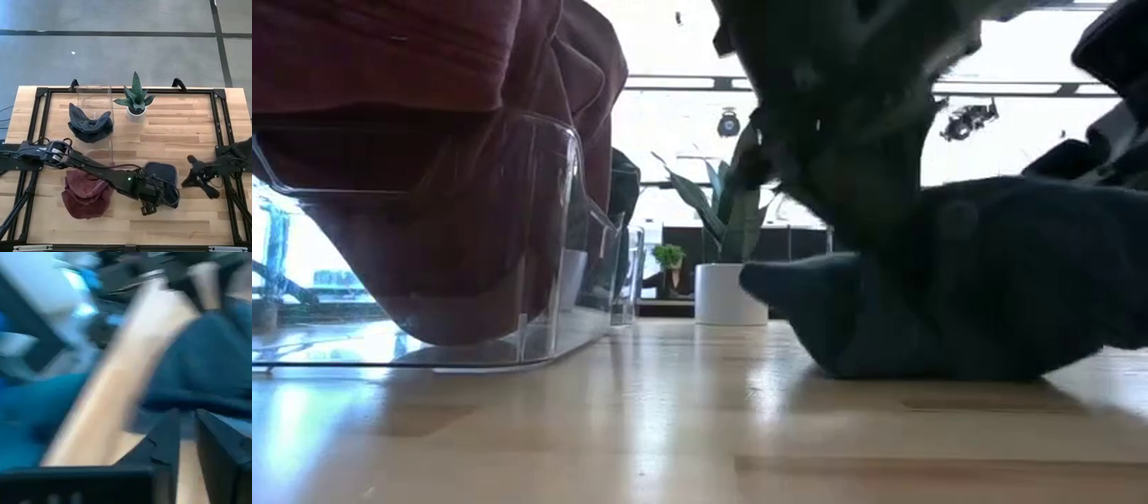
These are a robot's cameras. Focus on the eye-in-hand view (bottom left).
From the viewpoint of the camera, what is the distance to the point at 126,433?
258 mm

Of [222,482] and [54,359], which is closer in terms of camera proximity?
[222,482]

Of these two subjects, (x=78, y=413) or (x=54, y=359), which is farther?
(x=54, y=359)

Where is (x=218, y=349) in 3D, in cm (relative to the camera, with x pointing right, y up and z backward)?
(8.1, 2.6, -18.8)

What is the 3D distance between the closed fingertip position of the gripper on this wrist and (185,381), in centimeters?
9.8

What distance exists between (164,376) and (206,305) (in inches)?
2.96

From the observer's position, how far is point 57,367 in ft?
7.564

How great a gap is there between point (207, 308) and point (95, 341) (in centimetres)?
22.1

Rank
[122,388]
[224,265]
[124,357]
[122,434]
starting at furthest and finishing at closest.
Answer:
1. [124,357]
2. [122,388]
3. [122,434]
4. [224,265]

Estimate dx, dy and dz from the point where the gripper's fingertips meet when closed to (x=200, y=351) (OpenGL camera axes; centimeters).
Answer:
(3.6, 4.3, -9.0)

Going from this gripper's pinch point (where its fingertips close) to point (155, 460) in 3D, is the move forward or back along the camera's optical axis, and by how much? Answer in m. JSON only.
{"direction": "back", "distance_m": 0.046}

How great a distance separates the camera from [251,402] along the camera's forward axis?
0.174m

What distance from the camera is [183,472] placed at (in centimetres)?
19.5

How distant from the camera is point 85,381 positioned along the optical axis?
29.51 inches

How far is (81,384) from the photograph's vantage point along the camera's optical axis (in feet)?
2.452

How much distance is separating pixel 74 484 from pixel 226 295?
7.89 inches

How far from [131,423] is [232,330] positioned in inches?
5.88

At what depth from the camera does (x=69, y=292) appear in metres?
3.134

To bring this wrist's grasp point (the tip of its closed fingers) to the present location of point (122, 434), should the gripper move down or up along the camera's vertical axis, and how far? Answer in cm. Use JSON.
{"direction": "down", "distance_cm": 4.4}

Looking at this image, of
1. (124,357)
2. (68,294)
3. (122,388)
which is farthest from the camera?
(68,294)

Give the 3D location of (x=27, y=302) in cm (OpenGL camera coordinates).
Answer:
(-84.3, 66.6, -216.4)

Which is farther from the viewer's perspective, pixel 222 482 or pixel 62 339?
pixel 62 339

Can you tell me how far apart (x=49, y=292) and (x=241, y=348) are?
3395 mm

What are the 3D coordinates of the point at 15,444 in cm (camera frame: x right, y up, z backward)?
(-30.1, -18.5, -69.3)

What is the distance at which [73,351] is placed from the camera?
7.785 feet

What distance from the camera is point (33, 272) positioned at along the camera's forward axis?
3.007 metres

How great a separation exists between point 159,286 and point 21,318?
195.5 centimetres
